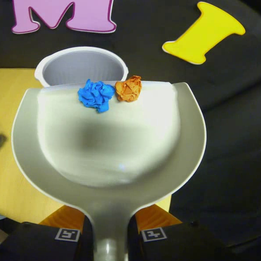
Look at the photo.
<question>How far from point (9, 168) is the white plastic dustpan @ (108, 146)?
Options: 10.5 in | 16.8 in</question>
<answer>16.8 in</answer>
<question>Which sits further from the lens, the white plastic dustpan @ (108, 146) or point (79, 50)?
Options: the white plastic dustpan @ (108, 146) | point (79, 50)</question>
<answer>point (79, 50)</answer>
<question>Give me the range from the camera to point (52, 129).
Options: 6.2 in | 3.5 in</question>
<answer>6.2 in</answer>
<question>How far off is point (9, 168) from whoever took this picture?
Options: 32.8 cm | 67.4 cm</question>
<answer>32.8 cm</answer>
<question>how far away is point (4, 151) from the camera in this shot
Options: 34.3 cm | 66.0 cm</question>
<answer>34.3 cm</answer>
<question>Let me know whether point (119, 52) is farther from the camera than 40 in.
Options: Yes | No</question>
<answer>No</answer>
